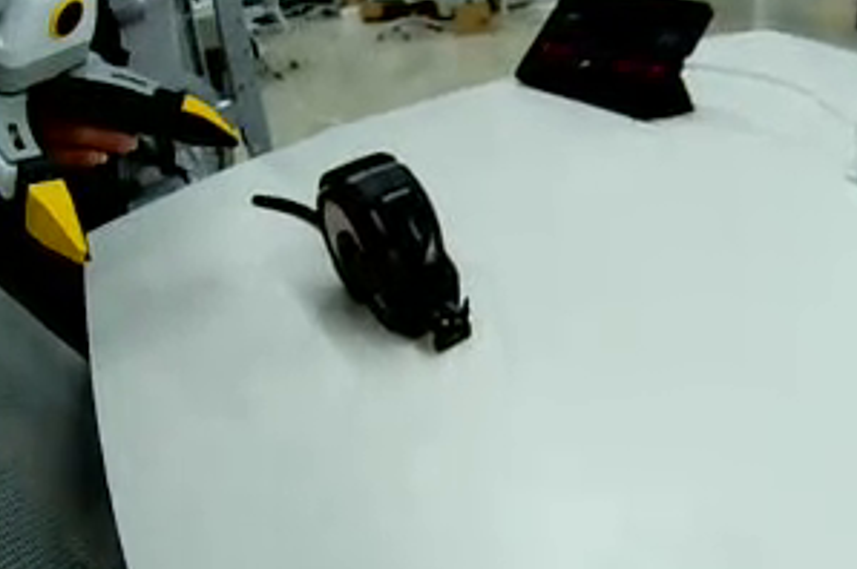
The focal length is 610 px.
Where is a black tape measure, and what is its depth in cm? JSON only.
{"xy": [378, 219], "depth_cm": 30.1}
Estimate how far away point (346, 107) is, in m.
2.842
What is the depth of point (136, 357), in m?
0.329
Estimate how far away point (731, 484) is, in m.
0.229
